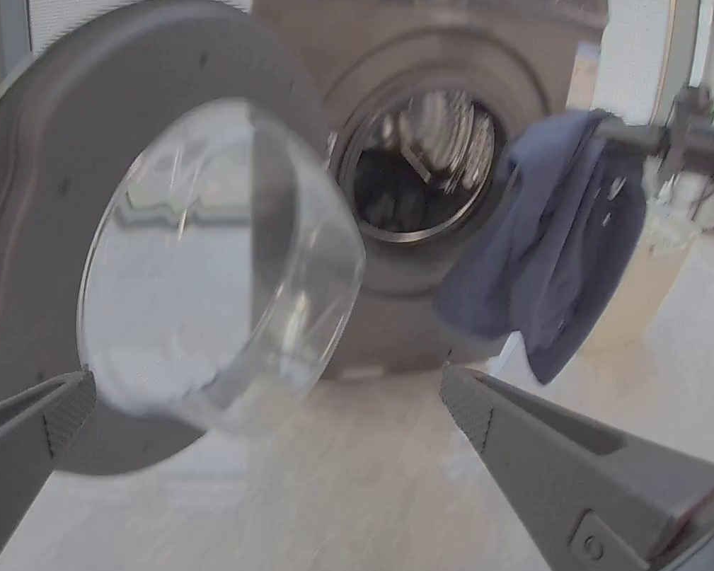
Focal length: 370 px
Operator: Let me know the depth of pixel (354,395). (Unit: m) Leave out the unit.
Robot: 0.810
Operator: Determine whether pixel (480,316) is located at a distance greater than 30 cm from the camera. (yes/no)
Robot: Yes
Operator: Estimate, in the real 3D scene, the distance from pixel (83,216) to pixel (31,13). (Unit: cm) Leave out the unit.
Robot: 126.8
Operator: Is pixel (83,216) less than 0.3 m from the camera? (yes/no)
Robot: Yes
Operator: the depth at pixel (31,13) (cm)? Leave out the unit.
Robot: 64.6
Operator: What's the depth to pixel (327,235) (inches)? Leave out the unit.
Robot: 15.3
